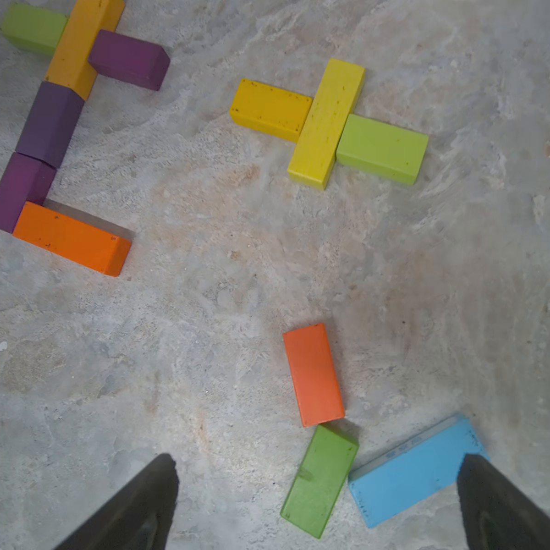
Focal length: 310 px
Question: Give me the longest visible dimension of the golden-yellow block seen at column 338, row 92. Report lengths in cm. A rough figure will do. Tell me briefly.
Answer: Looks like 10 centimeters.

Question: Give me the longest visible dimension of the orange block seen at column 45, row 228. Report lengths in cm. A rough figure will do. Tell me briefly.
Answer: Looks like 9 centimeters.

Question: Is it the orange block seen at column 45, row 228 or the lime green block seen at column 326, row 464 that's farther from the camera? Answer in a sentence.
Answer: The more distant is the orange block.

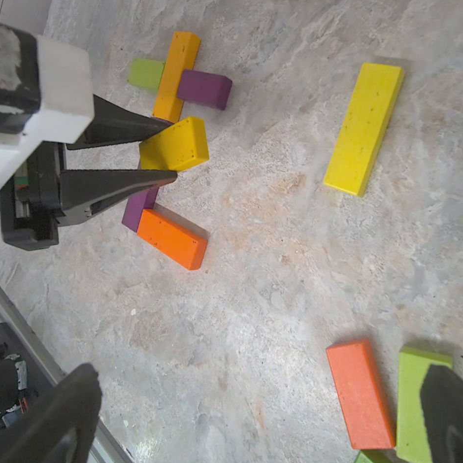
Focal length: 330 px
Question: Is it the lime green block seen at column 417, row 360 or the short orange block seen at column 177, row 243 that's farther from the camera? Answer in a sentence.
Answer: The more distant is the short orange block.

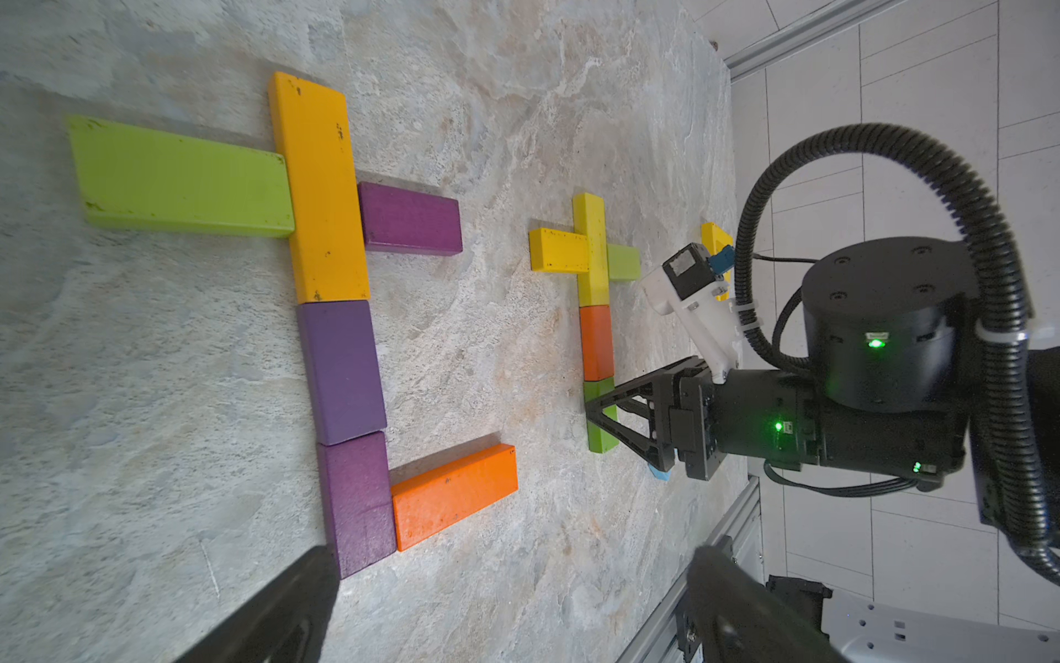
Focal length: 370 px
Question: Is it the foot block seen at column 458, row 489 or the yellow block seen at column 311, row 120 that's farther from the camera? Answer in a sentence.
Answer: The more distant is the foot block.

